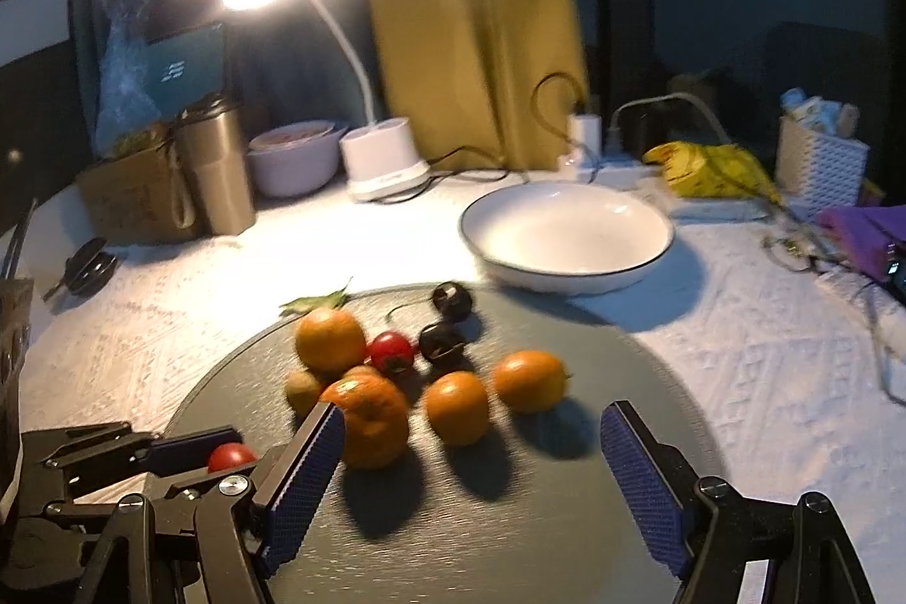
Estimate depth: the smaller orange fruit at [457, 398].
Roughly 17.3cm.
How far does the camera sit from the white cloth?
Close to 20.4cm.
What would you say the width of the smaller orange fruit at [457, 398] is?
Maybe 2.9cm.
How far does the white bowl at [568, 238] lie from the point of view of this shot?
33.9cm from the camera.
